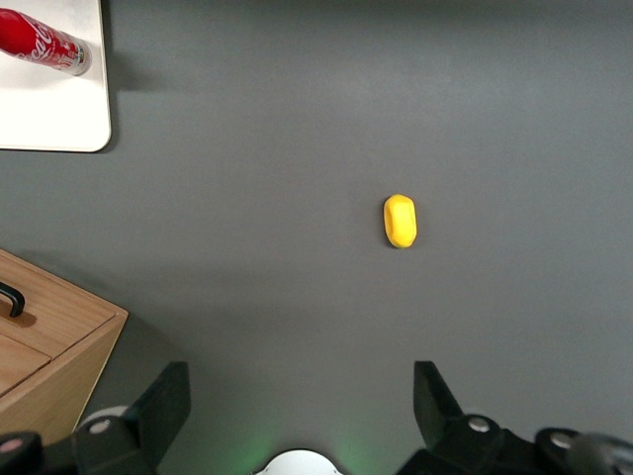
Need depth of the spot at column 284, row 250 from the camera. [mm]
621 mm.
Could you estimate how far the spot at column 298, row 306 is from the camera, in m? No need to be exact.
0.64 m.
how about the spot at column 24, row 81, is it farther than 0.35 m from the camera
Yes.
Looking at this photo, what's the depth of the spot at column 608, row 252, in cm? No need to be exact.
62 cm.
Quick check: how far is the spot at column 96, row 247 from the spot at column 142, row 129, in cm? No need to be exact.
21 cm.
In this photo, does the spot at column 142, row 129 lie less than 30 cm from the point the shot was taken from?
No.
